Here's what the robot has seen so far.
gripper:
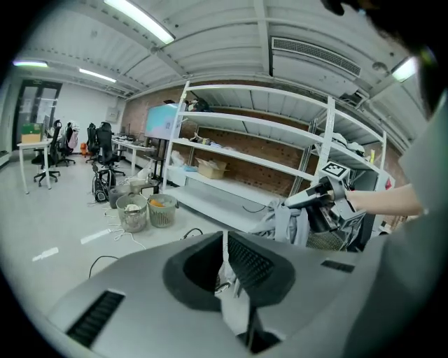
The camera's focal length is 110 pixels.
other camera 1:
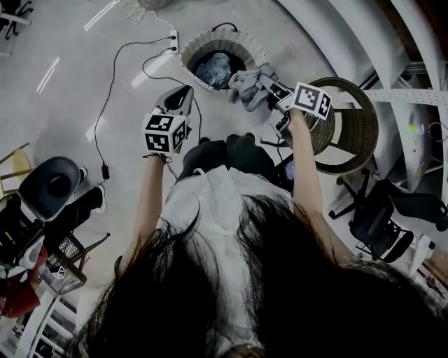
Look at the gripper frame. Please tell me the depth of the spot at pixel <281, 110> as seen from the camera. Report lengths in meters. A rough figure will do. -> 1.3 meters
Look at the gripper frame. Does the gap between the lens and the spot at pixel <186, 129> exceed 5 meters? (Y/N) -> N
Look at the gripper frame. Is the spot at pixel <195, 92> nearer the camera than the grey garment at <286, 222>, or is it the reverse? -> the grey garment at <286, 222>
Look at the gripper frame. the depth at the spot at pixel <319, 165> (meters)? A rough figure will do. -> 0.9 meters
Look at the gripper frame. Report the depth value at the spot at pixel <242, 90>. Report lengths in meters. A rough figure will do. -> 1.1 meters
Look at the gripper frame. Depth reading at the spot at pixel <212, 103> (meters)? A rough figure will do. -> 1.7 meters
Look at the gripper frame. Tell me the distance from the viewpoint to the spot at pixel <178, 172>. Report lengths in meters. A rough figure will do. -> 1.5 meters
